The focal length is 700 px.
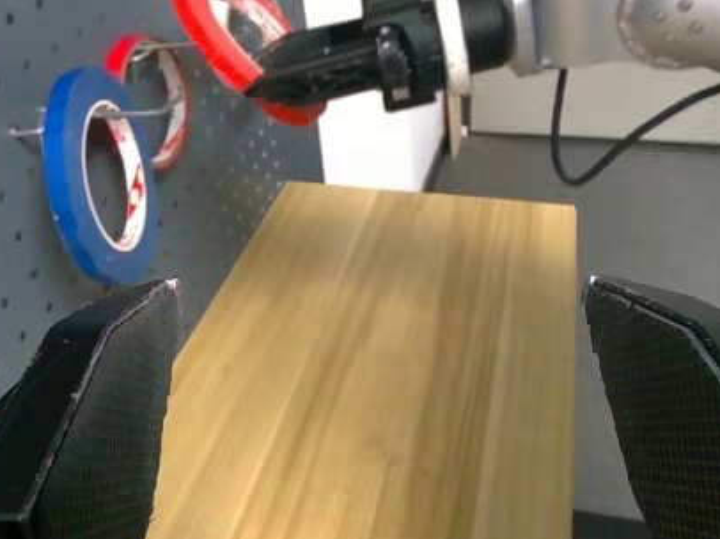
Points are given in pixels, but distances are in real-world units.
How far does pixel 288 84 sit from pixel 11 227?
167mm

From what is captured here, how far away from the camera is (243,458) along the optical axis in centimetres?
45.2

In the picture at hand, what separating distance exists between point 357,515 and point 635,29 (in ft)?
1.010

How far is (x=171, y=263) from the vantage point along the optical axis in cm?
51.3

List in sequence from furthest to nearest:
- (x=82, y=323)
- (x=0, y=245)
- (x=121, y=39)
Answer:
1. (x=121, y=39)
2. (x=0, y=245)
3. (x=82, y=323)

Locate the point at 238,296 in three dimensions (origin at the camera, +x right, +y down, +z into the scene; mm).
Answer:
(-101, 22, 578)

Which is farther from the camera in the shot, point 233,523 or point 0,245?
point 233,523

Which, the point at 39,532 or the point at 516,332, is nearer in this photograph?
the point at 39,532

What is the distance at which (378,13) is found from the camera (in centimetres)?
37.8

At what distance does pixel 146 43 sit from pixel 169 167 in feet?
0.315

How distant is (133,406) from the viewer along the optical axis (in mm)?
84

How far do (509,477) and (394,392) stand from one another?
0.098m

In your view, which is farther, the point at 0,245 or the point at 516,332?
the point at 516,332

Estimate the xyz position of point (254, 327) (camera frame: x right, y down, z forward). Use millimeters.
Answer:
(-83, 45, 549)

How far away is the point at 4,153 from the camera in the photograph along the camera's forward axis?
329 millimetres

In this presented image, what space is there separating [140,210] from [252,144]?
0.865 ft

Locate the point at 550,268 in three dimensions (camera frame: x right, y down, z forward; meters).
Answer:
(0.158, -0.002, 0.592)

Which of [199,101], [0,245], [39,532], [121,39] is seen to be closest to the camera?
[39,532]

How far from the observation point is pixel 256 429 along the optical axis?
18.48 inches

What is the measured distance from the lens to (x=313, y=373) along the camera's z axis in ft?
1.665

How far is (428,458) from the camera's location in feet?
1.466

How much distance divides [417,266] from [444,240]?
0.046 metres

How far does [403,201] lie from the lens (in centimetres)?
67.8
